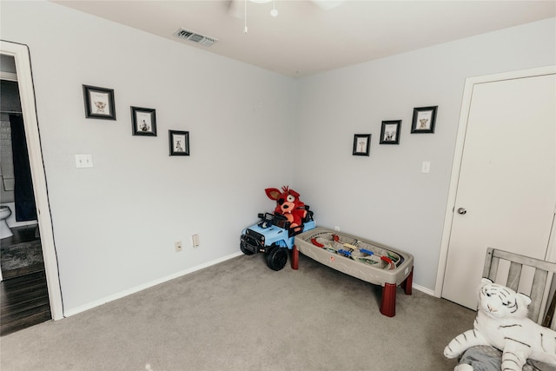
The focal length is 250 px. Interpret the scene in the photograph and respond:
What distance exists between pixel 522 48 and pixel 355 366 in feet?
8.54

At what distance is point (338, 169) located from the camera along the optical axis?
10.2 feet

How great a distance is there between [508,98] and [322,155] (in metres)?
1.82

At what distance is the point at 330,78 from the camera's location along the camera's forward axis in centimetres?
307

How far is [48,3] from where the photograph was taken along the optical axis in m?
1.75

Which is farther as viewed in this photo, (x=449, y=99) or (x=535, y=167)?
(x=449, y=99)

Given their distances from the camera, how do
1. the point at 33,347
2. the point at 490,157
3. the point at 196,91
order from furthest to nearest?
the point at 196,91 > the point at 490,157 > the point at 33,347

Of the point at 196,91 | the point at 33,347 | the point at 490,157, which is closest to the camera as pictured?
the point at 33,347

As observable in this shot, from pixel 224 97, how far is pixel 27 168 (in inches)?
147

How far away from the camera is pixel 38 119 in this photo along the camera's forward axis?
1796 mm

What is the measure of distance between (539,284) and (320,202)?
2.18 m

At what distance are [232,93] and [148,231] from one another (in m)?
1.74

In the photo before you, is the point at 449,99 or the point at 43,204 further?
the point at 449,99

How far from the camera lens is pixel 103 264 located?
2.21 metres

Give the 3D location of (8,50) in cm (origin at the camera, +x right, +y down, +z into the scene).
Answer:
(-179, -89, 165)

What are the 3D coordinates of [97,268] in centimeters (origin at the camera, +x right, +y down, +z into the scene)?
(-158, 73, 218)

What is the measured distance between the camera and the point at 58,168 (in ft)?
6.23

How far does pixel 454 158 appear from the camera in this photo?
87.5 inches

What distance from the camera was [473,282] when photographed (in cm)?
222

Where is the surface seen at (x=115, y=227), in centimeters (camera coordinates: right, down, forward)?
(-146, 37, 222)

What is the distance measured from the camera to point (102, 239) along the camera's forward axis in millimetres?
2174

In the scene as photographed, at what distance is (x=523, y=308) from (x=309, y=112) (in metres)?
2.76

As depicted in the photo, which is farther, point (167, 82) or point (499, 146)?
point (167, 82)
